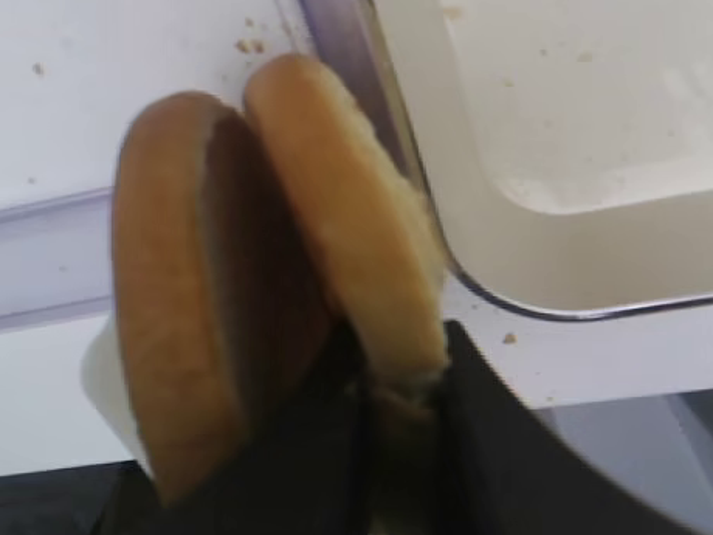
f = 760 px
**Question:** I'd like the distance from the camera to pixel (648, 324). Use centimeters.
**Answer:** 19.6

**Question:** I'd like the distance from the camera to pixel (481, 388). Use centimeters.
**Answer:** 9.4

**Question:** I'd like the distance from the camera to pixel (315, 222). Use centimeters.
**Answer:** 10.0

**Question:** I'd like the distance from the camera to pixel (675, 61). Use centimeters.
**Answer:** 14.6

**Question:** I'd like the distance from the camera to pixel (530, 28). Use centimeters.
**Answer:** 14.5

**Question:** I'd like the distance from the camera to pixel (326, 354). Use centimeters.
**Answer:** 10.5

